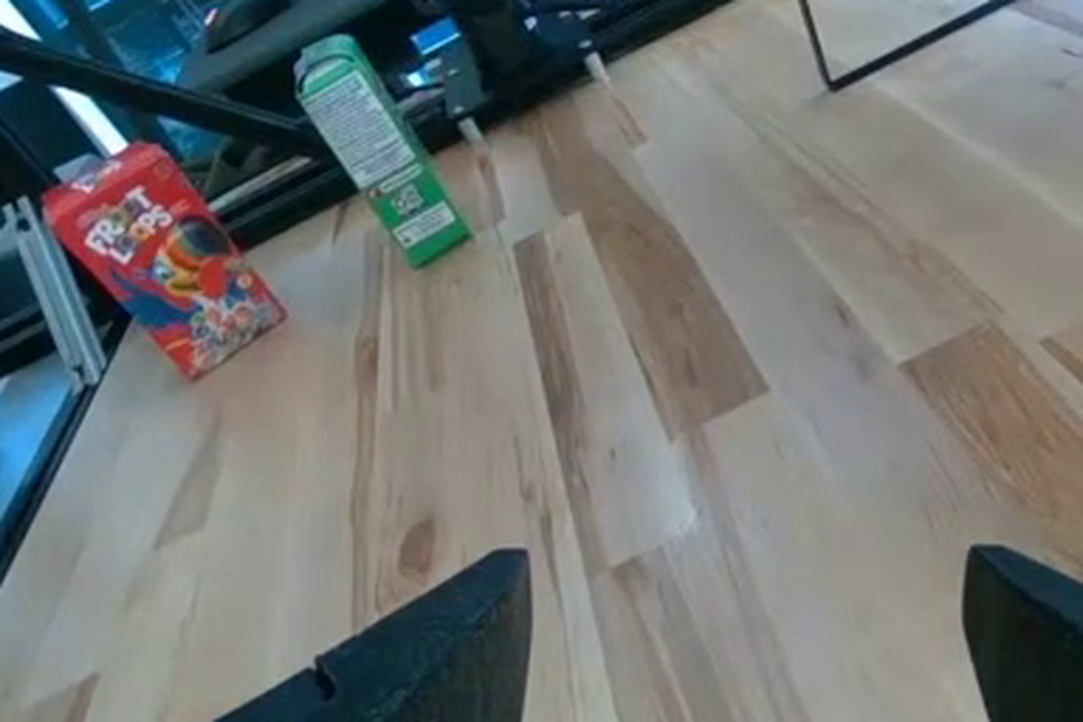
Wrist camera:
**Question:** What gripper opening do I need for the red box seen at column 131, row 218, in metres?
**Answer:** Around 0.071 m

